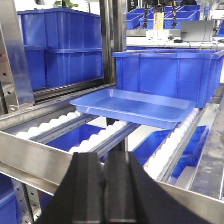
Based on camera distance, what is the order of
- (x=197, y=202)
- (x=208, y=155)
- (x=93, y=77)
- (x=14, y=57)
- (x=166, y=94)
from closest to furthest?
1. (x=197, y=202)
2. (x=208, y=155)
3. (x=14, y=57)
4. (x=166, y=94)
5. (x=93, y=77)

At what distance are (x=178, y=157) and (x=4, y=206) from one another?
2.109ft

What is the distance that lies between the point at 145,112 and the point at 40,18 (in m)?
0.577

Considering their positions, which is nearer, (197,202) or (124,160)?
(124,160)

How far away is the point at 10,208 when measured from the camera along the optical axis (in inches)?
31.91

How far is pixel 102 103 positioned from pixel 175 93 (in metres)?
0.247

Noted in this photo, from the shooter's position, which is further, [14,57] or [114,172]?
[14,57]

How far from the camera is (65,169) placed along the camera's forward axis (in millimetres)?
399

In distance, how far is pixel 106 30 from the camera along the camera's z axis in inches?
38.64

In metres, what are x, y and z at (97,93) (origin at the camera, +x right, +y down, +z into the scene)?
(-0.050, -0.064, 0.797)

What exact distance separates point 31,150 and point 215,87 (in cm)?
70.0

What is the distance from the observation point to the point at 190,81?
0.734m

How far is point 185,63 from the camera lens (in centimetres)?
71.9

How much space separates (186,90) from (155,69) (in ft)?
0.395

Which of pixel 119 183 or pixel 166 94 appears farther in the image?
pixel 166 94

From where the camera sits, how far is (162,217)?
0.067m

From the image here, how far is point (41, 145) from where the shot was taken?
0.413 metres

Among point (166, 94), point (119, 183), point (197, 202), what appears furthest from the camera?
point (166, 94)

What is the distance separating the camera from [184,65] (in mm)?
723

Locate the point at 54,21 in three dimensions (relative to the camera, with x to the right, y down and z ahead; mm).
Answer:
(-225, -353, 864)

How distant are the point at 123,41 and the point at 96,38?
0.132m

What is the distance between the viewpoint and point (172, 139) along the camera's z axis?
51.4 centimetres

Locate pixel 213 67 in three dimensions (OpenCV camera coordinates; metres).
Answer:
(0.315, -0.138, 0.724)
